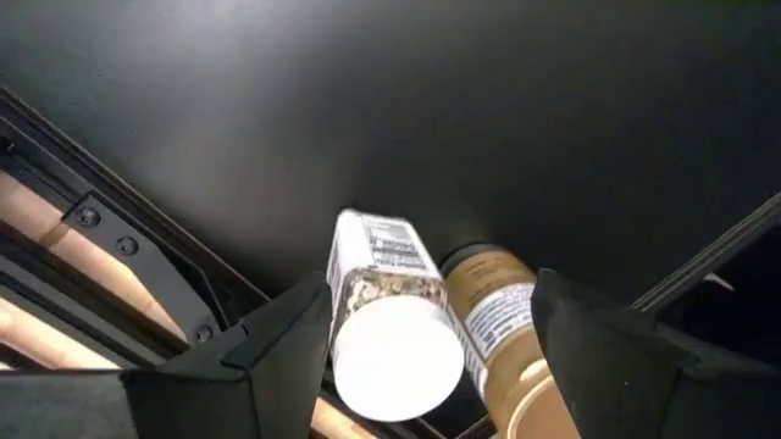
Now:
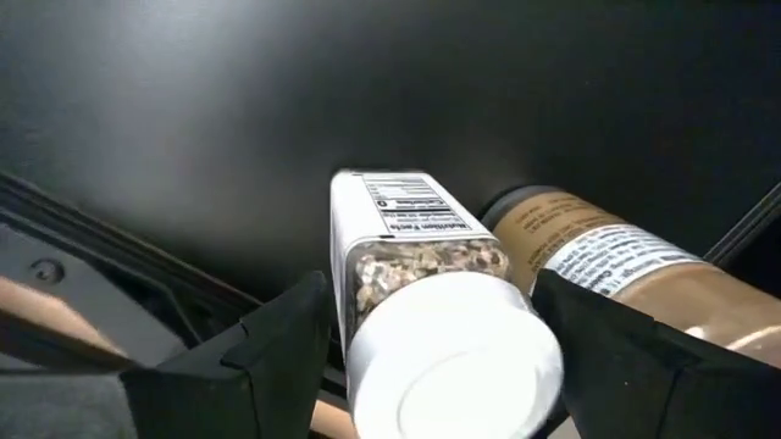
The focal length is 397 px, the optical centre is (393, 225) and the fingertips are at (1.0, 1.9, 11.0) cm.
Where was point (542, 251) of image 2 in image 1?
[478, 294]
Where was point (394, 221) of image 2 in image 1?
[379, 256]
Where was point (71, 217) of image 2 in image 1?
[145, 208]
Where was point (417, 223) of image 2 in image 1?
[394, 261]
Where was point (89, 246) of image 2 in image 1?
[156, 233]
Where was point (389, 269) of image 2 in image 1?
[370, 287]
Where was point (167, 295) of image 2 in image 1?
[203, 278]
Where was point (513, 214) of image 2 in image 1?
[466, 263]
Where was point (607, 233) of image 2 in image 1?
[523, 288]
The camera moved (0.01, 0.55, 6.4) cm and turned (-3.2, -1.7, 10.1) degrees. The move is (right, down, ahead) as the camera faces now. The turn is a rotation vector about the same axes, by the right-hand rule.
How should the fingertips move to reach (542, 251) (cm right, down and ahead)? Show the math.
In image 1: (478, 294)
Lens distortion: small
Corrected for the turn = (478, 294) rotated by (3.2, 1.7, -10.1) degrees = (499, 255)
Disparity in x = 499 - 542 = -43 px
Pixels from centre = 499 - 393 = 106 px
Depth = (focal length × move right - pixels from centre × move ahead) / disparity = (397 × 0.01 - 106 × 6.4) / (-43) = (3.97 - 678.4) / (-43) = -674.43 / (-43) = 15.7 cm
Right of the camera = (x - centre x) × depth / focal length = (542 - 393) × 15.7 / 397 = 5.9 cm
Down from the camera = (y - centre y) × depth / focal length = (251 - 225) × 15.7 / 397 = 1.0 cm
From the fingertips = (right, down, depth) - fingertips = (5.9, 1.0, 15.7) - (1.0, 1.9, 11.0) = (4.9, -0.9, 4.7) cm
If I closed now, would that point be between the fingertips? no
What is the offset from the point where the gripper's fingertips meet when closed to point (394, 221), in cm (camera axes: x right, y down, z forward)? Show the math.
In image 1: (379, 256)
Lens distortion: small
Corrected for the turn = (379, 256) rotated by (3.2, 1.7, -10.1) degrees = (394, 235)
Disparity in y = 235 - 221 = 14 px
Pixels from centre = 235 - 225 = 10 px
Depth = (focal length × move down - pixels from centre × move ahead) / disparity = (397 × 0.55 - 10 × 6.4) / 14 = (218.35 - 64) / 14 = 154.35 / 14 = 11.0 cm
Right of the camera = (x - centre x) × depth / focal length = (394 - 393) × 11.0 / 397 = 0.0 cm
Down from the camera = (y - centre y) × depth / focal length = (221 - 225) × 11.0 / 397 = -0.1 cm
From the fingertips = (right, down, depth) - fingertips = (0.0, -0.1, 11.0) - (1.0, 1.9, 11.0) = (-1.0, -2.0, 0.0) cm
If I closed now, would that point be between the fingertips? no
